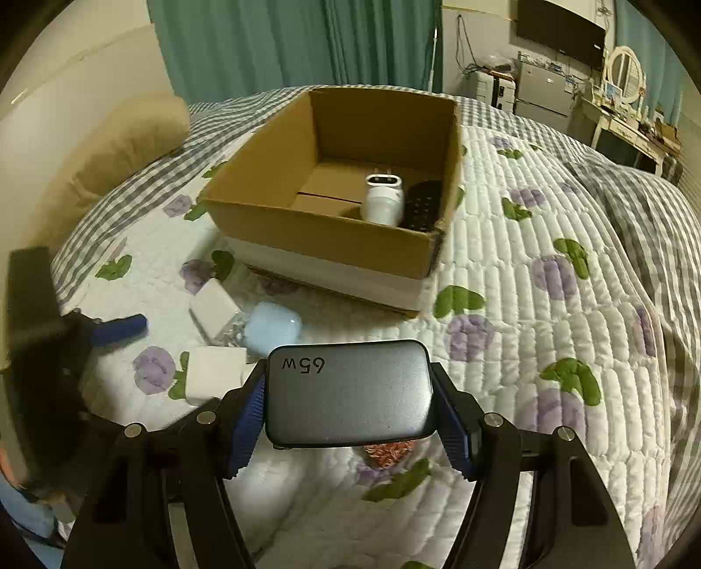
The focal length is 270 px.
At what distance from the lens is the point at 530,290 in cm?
19.8

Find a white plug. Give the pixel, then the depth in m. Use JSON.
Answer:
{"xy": [384, 197], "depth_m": 0.249}

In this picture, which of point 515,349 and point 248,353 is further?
point 248,353

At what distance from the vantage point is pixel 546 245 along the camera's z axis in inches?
8.12

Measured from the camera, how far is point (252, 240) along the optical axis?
0.665 ft

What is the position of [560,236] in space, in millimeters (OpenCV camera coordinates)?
(207, -57, 202)

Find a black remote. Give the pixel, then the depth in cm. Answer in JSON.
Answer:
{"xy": [421, 205], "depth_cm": 26.3}

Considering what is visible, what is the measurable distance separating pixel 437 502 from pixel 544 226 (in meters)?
0.262

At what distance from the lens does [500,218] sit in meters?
0.254

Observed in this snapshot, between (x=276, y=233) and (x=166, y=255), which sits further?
(x=166, y=255)

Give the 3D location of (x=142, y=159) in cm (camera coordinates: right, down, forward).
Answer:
(-29.9, -19.3, 26.5)

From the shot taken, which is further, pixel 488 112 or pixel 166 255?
pixel 488 112

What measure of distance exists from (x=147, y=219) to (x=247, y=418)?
302mm

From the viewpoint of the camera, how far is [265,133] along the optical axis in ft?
0.763

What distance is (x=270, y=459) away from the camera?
0.173 meters

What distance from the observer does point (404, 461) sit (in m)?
0.155

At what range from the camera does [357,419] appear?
3.47 inches

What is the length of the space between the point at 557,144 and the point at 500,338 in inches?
18.15

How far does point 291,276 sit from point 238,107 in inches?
23.36
